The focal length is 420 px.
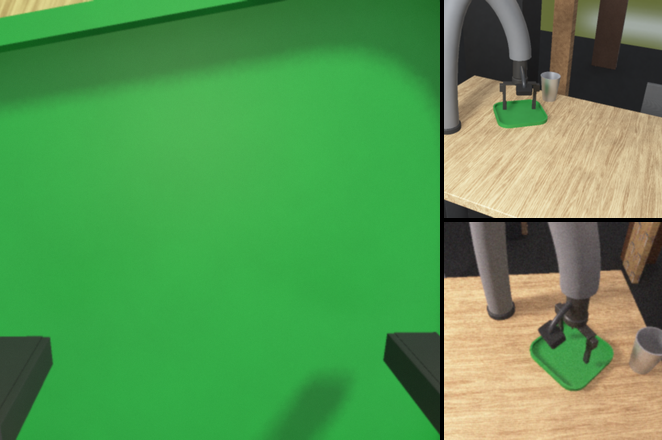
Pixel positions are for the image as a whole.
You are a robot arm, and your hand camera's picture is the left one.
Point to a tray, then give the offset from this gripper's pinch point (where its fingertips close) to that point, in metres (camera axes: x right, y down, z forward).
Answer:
(202, 206), offset (-0.005, -0.042, 0.006)

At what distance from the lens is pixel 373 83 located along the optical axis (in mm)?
124

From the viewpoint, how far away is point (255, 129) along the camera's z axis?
12.5cm

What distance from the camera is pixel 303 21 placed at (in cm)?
11.7

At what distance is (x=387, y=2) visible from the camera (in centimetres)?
11.8

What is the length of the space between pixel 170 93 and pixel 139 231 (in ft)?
0.14

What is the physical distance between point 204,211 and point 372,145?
0.05 m

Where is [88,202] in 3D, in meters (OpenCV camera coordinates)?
(-0.041, -0.005, 0.127)

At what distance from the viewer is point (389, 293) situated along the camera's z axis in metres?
0.14

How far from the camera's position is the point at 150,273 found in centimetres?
13.6

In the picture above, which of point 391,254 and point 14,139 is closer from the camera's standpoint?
point 14,139

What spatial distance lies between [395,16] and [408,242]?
0.223 feet

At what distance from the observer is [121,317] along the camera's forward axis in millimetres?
140

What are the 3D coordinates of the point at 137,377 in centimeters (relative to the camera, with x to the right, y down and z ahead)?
(-3.0, 5.7, 14.8)

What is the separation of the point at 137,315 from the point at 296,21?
0.10 metres

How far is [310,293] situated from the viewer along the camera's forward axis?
5.63 inches
